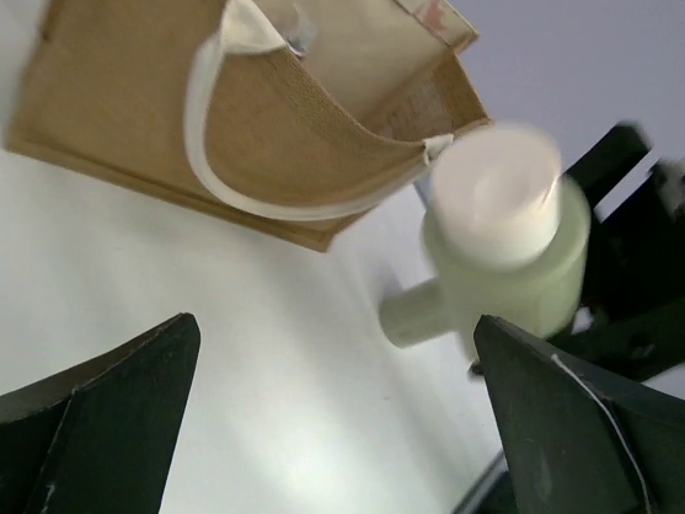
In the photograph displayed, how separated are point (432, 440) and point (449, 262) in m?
0.440

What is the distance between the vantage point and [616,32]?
630 mm

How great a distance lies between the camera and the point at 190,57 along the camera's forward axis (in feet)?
1.026

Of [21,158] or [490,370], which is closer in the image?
[490,370]

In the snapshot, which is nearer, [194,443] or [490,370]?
[490,370]

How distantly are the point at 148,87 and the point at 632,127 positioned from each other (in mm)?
306

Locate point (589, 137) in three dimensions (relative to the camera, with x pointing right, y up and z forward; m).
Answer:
(0.351, 0.170, 0.676)

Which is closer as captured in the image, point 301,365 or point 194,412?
point 194,412

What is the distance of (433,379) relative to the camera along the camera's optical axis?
0.629 meters

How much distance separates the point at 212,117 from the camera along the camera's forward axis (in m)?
0.329

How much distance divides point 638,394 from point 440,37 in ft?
1.458

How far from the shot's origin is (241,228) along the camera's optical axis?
0.520 meters

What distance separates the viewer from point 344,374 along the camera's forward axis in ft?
1.757

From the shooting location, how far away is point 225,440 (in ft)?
1.372

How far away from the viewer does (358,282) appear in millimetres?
608

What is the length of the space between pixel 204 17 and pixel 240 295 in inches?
10.63

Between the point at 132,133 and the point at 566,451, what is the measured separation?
0.384m

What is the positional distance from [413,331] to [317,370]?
131 mm

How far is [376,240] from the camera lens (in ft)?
2.184

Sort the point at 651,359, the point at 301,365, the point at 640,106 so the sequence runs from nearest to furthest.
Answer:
the point at 651,359 → the point at 301,365 → the point at 640,106

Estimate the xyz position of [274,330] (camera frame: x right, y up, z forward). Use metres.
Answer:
(-0.070, -0.076, 0.498)

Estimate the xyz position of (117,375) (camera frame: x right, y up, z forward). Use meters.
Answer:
(-0.045, -0.024, 0.096)

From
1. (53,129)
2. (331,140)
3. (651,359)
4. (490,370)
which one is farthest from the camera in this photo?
(53,129)
